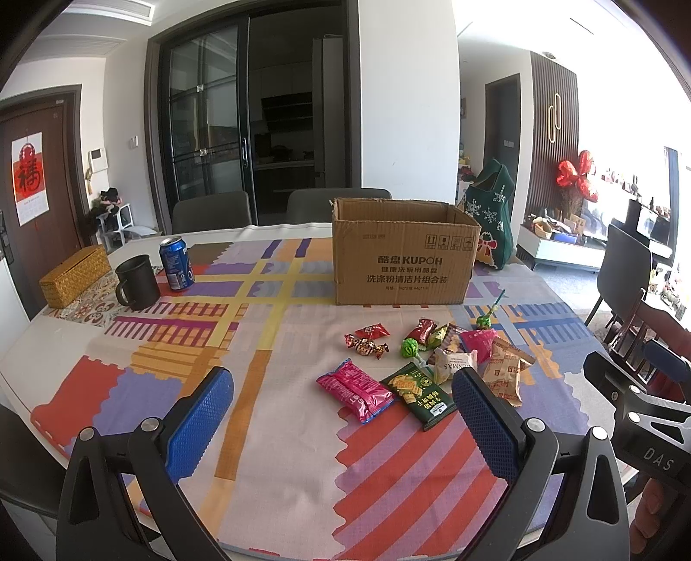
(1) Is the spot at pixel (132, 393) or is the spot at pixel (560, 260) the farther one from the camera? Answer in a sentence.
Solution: Seen from the camera, of the spot at pixel (132, 393) and the spot at pixel (560, 260) the further one is the spot at pixel (560, 260).
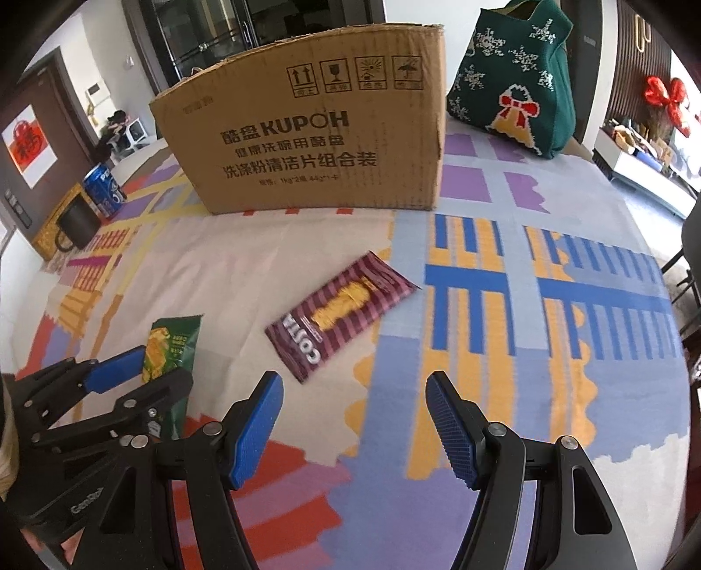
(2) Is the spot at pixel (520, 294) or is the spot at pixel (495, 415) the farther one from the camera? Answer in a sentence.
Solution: Seen from the camera, of the spot at pixel (520, 294) and the spot at pixel (495, 415) the further one is the spot at pixel (520, 294).
